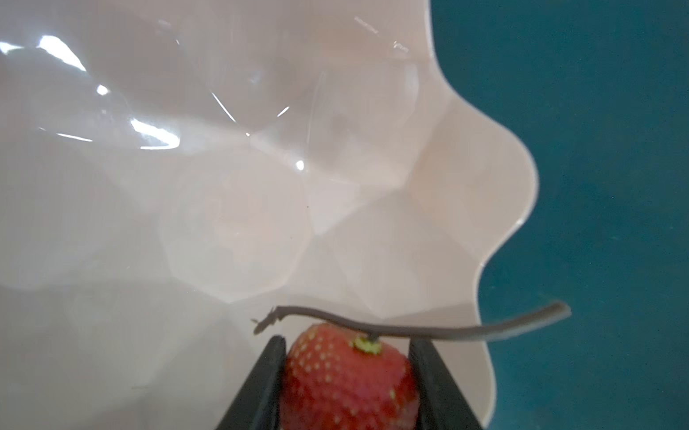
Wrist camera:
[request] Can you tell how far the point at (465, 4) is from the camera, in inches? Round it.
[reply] Looks like 7 in.
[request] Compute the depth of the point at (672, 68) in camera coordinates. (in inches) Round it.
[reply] Its depth is about 8 in.
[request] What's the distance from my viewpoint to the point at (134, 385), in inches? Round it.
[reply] Somewhere near 6 in.
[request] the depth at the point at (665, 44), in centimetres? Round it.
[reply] The depth is 20 cm.
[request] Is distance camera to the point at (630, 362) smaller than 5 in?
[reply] No.
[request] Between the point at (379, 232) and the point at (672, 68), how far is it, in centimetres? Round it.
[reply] Approximately 24 cm.
